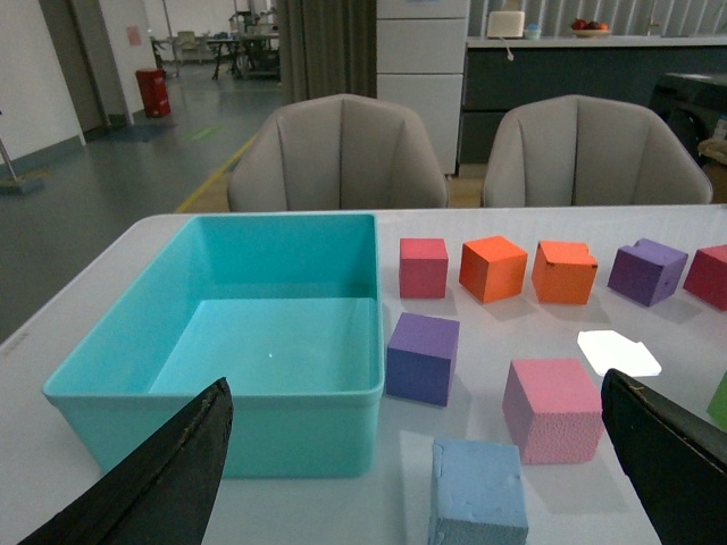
How far off is the pink block located at (553, 410) from the spot at (404, 142)?
767 mm.
What distance is the pink block located at (553, 410) from the camera at?
341 mm.
How far from the camera would you say the spot at (369, 118) is?
1031 mm.
